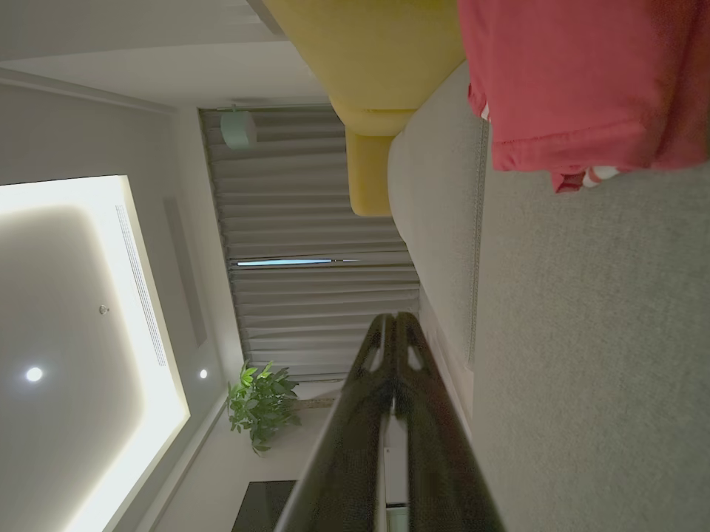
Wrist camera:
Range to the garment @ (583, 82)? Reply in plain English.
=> 0.14 m, roughly.
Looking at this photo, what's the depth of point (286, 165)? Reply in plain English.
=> That's 3.65 m.
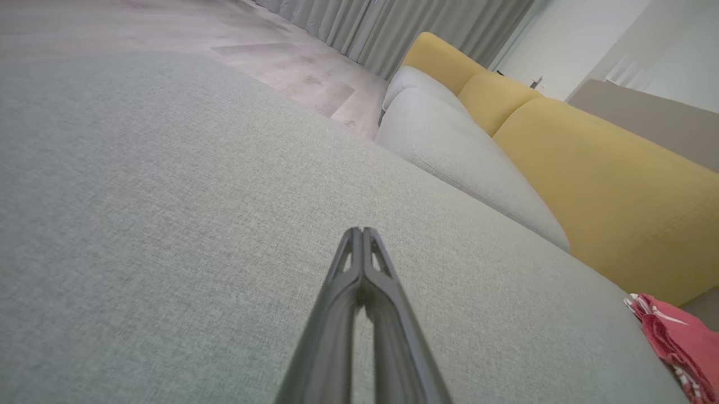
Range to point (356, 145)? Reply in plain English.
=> 0.38 m, roughly.
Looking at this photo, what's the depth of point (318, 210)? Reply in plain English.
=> That's 0.23 m.
